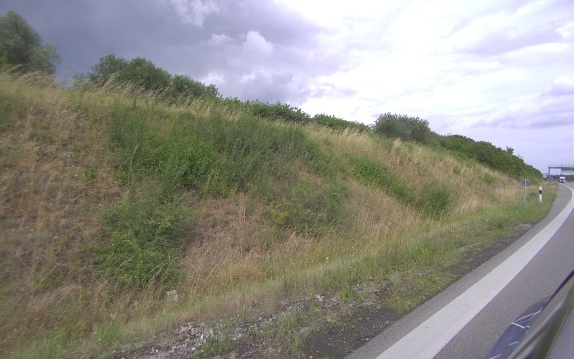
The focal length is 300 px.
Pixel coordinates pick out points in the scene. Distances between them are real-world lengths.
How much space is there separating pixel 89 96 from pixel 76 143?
93.6 inches

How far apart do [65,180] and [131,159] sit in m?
1.29

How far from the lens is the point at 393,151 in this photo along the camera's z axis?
2023cm

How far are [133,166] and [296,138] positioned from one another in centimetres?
777

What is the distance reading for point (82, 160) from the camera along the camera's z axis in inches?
256

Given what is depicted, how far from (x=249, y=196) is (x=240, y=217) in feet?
2.87

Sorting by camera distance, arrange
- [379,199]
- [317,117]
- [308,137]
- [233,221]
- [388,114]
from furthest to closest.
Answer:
[388,114]
[317,117]
[308,137]
[379,199]
[233,221]

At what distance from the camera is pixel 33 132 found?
664 centimetres

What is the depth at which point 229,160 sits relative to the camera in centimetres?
853

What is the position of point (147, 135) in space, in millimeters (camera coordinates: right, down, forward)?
(-3741, -1063, 8175)

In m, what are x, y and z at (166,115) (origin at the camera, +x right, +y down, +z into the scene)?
(-3.98, -2.01, 10.18)

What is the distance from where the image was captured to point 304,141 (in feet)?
42.3

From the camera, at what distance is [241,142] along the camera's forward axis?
33.0 ft

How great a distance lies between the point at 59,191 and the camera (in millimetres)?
5631

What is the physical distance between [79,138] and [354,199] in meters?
8.44

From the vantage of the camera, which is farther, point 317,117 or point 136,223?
point 317,117

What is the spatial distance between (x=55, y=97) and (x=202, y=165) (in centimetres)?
474

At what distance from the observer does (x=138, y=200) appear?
17.0 ft

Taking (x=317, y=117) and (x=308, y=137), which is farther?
(x=317, y=117)

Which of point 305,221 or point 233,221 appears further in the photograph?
point 305,221

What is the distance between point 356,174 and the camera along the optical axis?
13.5 m

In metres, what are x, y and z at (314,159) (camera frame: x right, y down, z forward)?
(1.35, -0.68, 12.82)

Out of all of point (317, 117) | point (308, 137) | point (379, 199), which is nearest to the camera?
point (379, 199)
